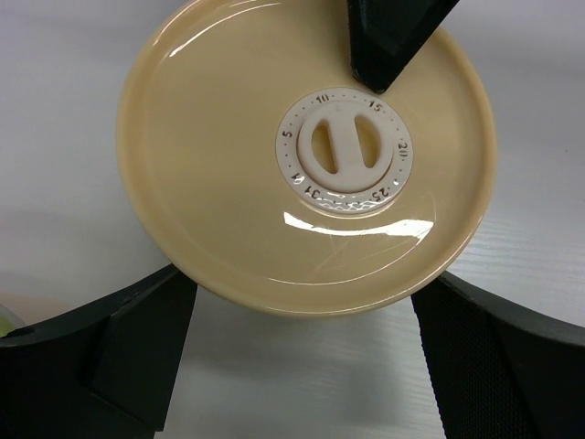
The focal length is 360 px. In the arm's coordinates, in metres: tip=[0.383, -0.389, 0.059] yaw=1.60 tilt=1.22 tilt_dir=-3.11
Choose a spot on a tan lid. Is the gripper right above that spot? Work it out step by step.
Tan lid: at (218, 78)
Going straight down, the gripper lands at: (299, 266)
Offset right in the image ≈ -0.024 m
Offset up in the image ≈ 0.047 m
Image right, in the arm's axes = (cos(yaw), sin(yaw)) = (cos(1.60), sin(1.60)) = (-0.029, 1.000)
Image up, in the arm's axes = (-sin(yaw), cos(yaw)) = (-1.000, -0.029)
Move = offset right * image right + offset up * image up = -0.024 * (-0.029, 1.000) + 0.047 * (-1.000, -0.029) = (-0.046, -0.025) m
Target = tip + move = (0.383, -0.389) + (-0.046, -0.025) = (0.337, -0.414) m
Length of the move = sqrt((-0.046)^2 + (-0.025)^2) = 0.052 m
Lined up (within 0.02 m)? 0.052 >= 0.02, so no
